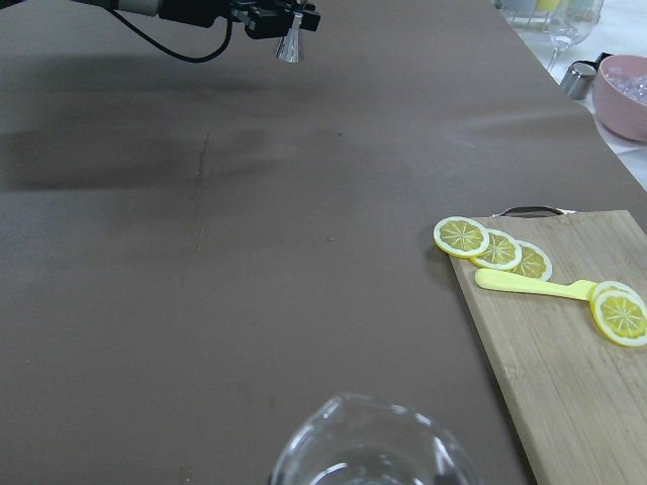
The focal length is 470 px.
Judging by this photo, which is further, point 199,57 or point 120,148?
point 199,57

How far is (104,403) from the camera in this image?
0.38 metres

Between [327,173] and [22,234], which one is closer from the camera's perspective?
[22,234]

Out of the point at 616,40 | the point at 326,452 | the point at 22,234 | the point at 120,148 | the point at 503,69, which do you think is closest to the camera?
the point at 326,452

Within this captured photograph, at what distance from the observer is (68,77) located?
26.30 inches

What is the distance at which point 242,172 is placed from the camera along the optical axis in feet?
1.88

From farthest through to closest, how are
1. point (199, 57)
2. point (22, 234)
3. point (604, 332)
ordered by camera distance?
point (199, 57) > point (22, 234) > point (604, 332)

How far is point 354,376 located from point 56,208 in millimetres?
367

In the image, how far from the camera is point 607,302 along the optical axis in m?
0.46

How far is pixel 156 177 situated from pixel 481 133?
447mm

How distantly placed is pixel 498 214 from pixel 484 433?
0.26 metres

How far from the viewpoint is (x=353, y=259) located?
19.75 inches

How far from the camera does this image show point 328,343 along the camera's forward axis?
435mm

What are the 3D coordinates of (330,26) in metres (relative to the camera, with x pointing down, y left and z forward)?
(-0.386, -0.010, 0.841)

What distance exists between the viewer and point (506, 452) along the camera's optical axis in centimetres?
38.5

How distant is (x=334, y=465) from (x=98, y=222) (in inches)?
13.62

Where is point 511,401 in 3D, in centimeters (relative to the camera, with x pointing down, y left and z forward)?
(13.9, -16.1, 40.3)

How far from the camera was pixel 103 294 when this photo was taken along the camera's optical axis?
17.54 inches

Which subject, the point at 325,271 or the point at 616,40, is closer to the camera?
the point at 325,271

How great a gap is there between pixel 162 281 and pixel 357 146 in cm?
31.1

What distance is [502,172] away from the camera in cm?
61.8

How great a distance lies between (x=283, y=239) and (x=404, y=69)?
0.42 m

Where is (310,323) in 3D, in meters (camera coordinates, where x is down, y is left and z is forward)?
(0.079, 0.013, 0.446)
